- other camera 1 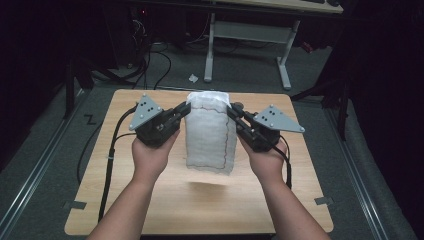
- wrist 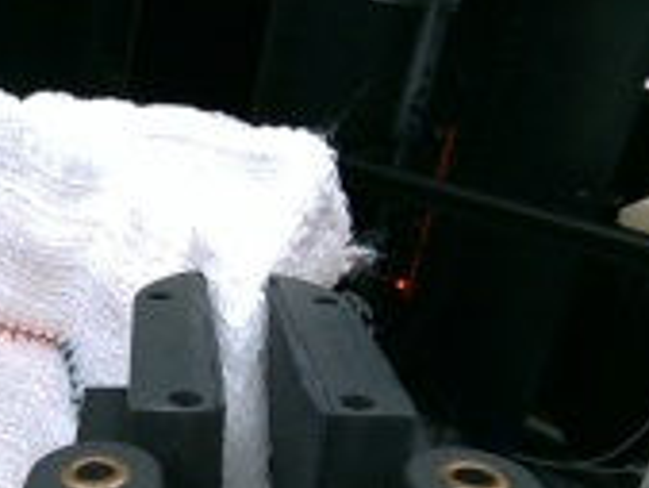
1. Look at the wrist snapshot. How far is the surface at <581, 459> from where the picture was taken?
Approx. 6.8 feet
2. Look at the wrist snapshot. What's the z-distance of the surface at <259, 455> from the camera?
Approx. 0.3 feet
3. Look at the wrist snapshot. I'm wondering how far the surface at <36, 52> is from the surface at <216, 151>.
Approx. 4.6 feet
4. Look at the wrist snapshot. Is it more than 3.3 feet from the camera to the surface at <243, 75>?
Yes
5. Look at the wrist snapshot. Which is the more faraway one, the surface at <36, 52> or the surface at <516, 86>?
The surface at <516, 86>
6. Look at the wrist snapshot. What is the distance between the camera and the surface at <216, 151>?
Approx. 0.4 feet
